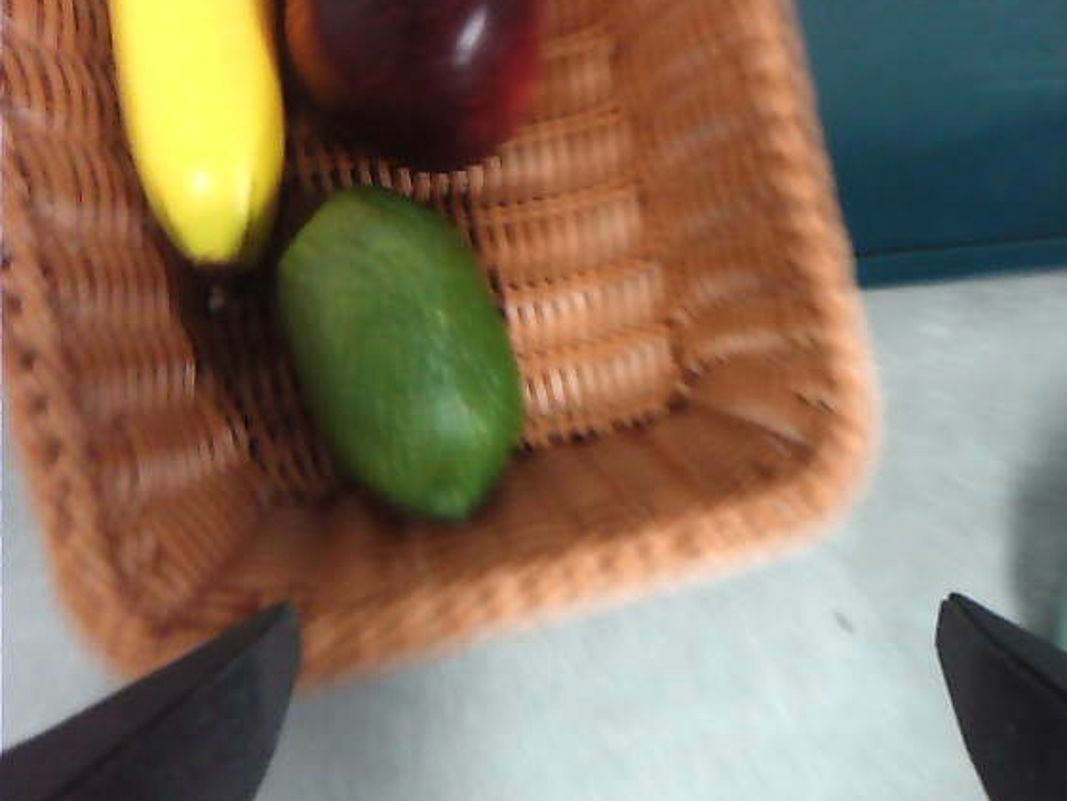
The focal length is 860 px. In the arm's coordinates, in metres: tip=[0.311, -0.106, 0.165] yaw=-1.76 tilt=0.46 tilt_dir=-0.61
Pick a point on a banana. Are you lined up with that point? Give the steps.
Banana: at (193, 19)
Spot straight below the gripper: (558, 561)
Error right in the image ≈ -0.086 m
Error up in the image ≈ 0.128 m
Image right, in the arm's axes = (cos(yaw), sin(yaw)) = (cos(-1.76), sin(-1.76)) = (-0.188, -0.982)
Image up, in the arm's axes = (-sin(yaw), cos(yaw)) = (0.982, -0.188)
Move = error right · image right + error up · image up = -0.086 · (-0.188, -0.982) + 0.128 · (0.982, -0.188) = (0.142, 0.060) m
Target = tip + move = (0.311, -0.106) + (0.142, 0.060) = (0.453, -0.046) m
Length of the move = √(0.142² + 0.060²) = 0.154 m
Lined up (within 0.02 m)? 0.154 ≥ 0.02, so no
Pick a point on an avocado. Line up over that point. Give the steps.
Avocado: at (400, 347)
Spot straight below the gripper: (558, 561)
Error right in the image ≈ -0.037 m
Error up in the image ≈ 0.050 m
Image right, in the arm's axes = (cos(yaw), sin(yaw)) = (cos(-1.76), sin(-1.76)) = (-0.188, -0.982)
Image up, in the arm's axes = (-sin(yaw), cos(yaw)) = (0.982, -0.188)
Move = error right · image right + error up · image up = -0.037 · (-0.188, -0.982) + 0.050 · (0.982, -0.188) = (0.056, 0.027) m
Target = tip + move = (0.311, -0.106) + (0.056, 0.027) = (0.367, -0.079) m
Length of the move = √(0.056² + 0.027²) = 0.062 m
Lined up before moving (within 0.02 m)? 0.062 ≥ 0.02, so no
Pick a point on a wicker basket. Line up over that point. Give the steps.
Wicker basket: at (657, 233)
Spot straight below the gripper: (558, 561)
Error right in the image ≈ 0.036 m
Error up in the image ≈ 0.093 m
Image right, in the arm's axes = (cos(yaw), sin(yaw)) = (cos(-1.76), sin(-1.76)) = (-0.188, -0.982)
Image up, in the arm's axes = (-sin(yaw), cos(yaw)) = (0.982, -0.188)
Move = error right · image right + error up · image up = 0.036 · (-0.188, -0.982) + 0.093 · (0.982, -0.188) = (0.085, -0.053) m
Target = tip + move = (0.311, -0.106) + (0.085, -0.053) = (0.396, -0.159) m
Length of the move = √(0.085² + (-0.053)²) = 0.100 m
Lined up before moving (within 0.02 m)? 0.100 ≥ 0.02, so no
